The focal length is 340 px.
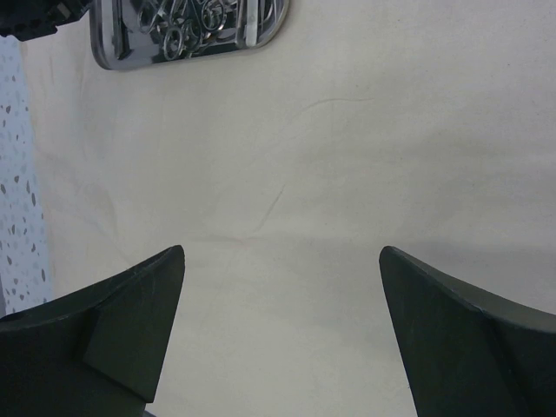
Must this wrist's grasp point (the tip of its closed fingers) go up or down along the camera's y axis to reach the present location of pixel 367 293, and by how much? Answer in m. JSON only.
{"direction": "down", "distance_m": 0.037}

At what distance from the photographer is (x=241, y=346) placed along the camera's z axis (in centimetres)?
30.9

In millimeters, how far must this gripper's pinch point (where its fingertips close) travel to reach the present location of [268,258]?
133

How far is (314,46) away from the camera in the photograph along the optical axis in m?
0.236

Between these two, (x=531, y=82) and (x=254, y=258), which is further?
(x=254, y=258)

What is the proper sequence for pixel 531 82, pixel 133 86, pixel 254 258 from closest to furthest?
pixel 531 82, pixel 254 258, pixel 133 86

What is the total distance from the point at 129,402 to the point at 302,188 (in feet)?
0.602

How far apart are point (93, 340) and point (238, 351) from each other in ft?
0.831

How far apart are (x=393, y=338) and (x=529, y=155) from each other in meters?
0.139

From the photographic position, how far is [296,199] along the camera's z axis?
0.259m

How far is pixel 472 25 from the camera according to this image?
0.608 feet

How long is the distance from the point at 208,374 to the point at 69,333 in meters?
0.303

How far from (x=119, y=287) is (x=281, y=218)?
0.180 m

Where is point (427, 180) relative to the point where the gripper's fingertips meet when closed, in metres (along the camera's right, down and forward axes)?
(0.089, -0.039, 0.059)

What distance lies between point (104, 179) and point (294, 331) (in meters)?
0.281

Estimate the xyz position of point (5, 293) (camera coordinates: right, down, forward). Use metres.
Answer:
(-0.519, 0.147, 0.627)

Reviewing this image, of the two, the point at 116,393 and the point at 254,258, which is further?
the point at 254,258

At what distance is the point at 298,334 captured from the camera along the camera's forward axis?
0.274 metres

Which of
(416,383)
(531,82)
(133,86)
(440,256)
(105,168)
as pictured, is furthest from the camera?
(105,168)

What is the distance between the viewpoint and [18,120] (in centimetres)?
50.6

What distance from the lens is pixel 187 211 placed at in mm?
325

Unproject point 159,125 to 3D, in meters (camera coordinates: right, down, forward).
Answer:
(-0.122, -0.086, 0.331)

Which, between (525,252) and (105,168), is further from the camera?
(105,168)

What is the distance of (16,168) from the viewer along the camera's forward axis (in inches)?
20.84

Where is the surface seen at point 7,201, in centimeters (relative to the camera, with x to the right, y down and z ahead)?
(-46.9, -2.0, 57.0)

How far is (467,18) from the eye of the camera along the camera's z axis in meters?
0.186

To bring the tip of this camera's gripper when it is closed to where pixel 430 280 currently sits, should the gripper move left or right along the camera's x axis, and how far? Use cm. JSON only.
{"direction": "right", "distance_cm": 4.5}
